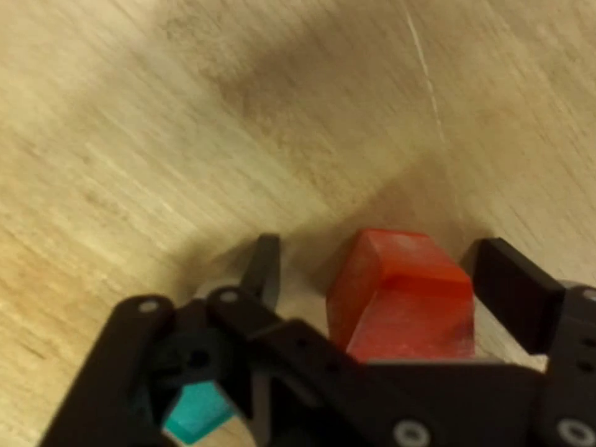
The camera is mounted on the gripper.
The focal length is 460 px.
- the spot at pixel <367, 126> depth from viewpoint: 14.3 centimeters
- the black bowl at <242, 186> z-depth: not in view
- pixel of the small orange-red block: <417, 310>
